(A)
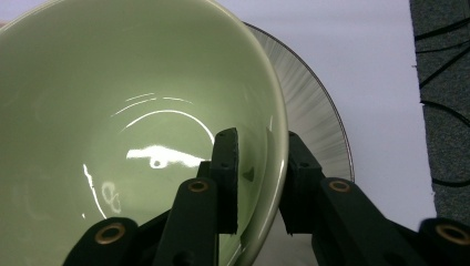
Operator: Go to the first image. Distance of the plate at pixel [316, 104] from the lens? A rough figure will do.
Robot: 12cm.
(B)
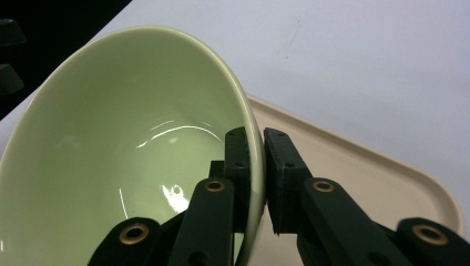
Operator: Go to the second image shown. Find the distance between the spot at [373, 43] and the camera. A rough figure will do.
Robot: 26cm.
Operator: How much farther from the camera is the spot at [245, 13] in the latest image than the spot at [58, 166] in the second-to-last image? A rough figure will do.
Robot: 24cm.
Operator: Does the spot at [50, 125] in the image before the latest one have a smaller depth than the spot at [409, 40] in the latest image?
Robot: Yes.
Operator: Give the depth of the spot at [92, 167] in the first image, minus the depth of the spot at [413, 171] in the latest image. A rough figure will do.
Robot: -6cm.
